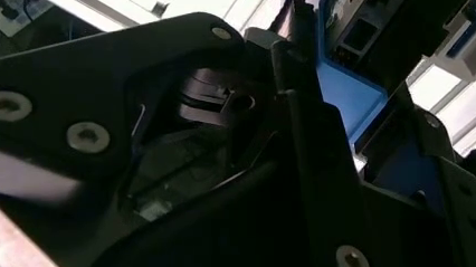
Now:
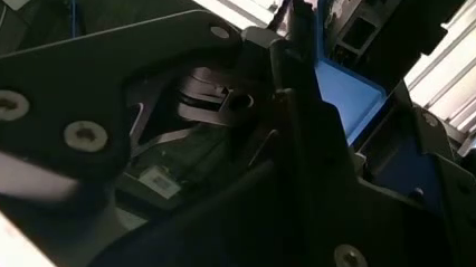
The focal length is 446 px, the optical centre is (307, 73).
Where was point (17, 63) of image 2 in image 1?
on the gripper
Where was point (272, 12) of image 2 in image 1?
hidden
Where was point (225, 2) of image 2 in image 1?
hidden
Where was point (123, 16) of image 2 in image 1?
hidden
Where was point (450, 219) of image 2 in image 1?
on the gripper
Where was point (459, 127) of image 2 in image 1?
out of view
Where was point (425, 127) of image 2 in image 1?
on the gripper
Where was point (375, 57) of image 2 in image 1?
moved
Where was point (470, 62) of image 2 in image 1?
out of view
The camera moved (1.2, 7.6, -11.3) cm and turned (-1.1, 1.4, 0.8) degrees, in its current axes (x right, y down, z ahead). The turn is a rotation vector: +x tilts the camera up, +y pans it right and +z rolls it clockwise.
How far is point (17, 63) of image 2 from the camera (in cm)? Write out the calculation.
Match in image 1: it moves with the camera, so can't triangulate
Estimated depth ≈ 7.2 cm
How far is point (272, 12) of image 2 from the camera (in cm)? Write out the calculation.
Match in image 1: hidden, so can't triangulate
Estimated depth ≈ 49.4 cm
